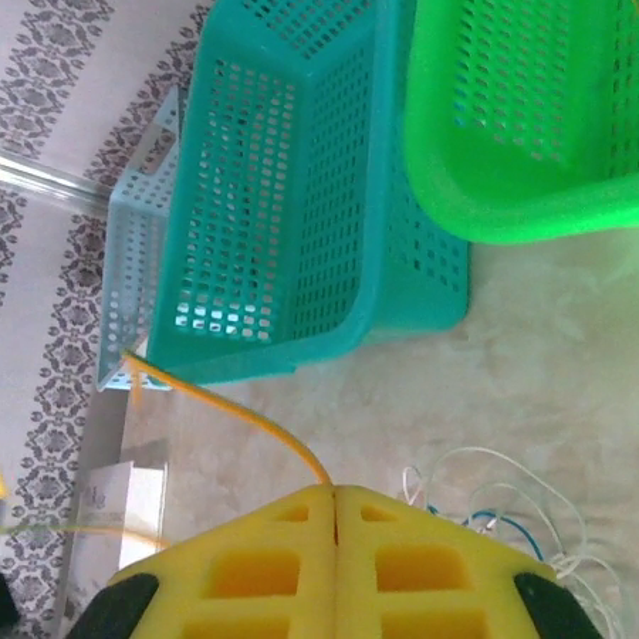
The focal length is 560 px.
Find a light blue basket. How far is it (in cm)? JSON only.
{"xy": [141, 195], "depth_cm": 73.8}
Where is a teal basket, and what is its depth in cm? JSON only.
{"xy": [306, 256], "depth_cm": 47.1}
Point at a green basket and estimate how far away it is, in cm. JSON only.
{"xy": [554, 124], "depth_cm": 27.6}
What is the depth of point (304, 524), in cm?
7.6
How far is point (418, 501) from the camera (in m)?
0.32
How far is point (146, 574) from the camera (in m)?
0.06
